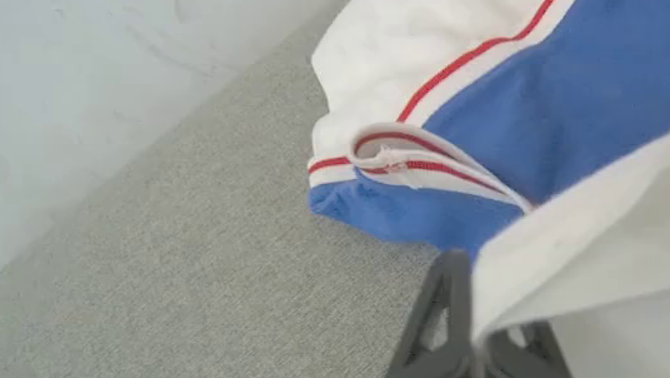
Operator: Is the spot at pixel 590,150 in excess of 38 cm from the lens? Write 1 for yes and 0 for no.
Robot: 0
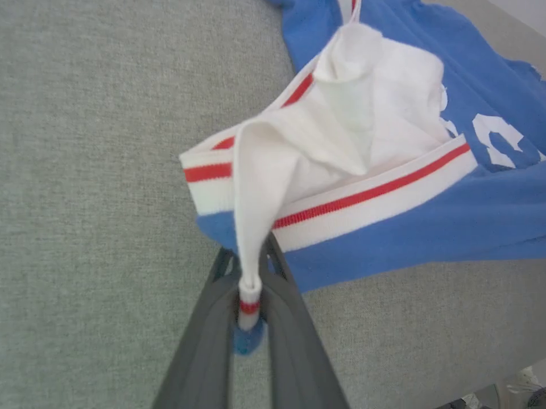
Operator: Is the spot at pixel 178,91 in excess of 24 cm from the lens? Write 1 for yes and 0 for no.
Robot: 0
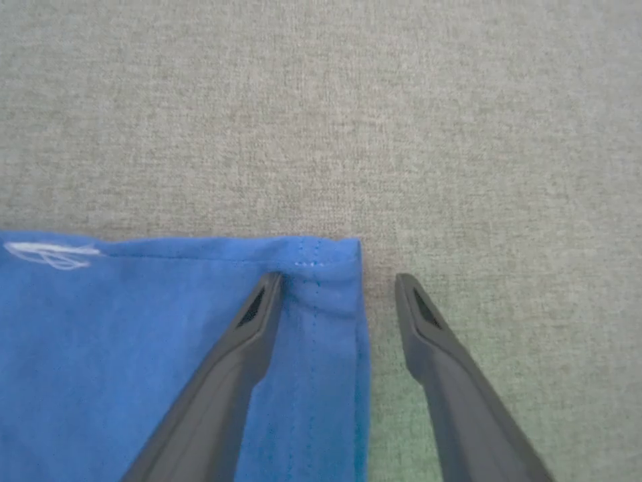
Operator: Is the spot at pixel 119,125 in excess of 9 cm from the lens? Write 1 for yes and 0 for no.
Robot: 1
